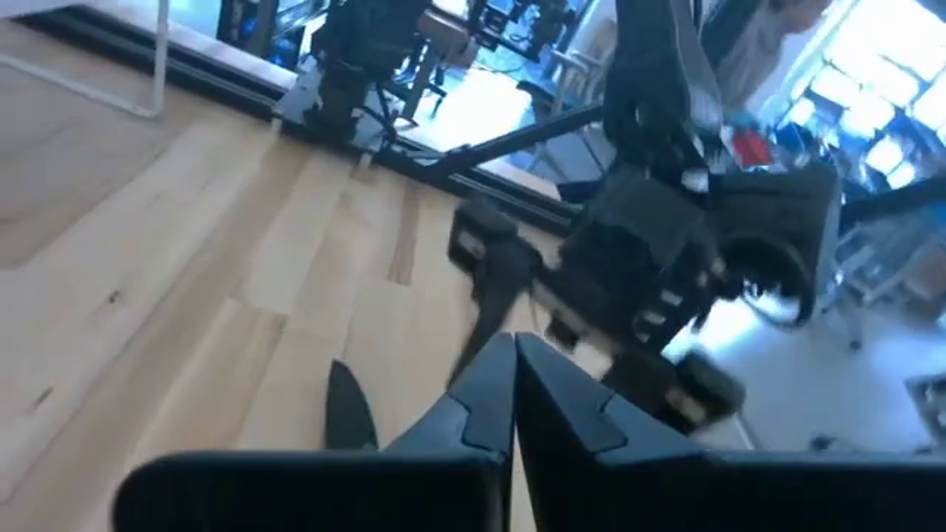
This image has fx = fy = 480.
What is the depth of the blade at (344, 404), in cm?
30.4
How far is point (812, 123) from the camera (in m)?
3.884
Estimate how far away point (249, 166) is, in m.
0.472
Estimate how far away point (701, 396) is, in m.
0.236
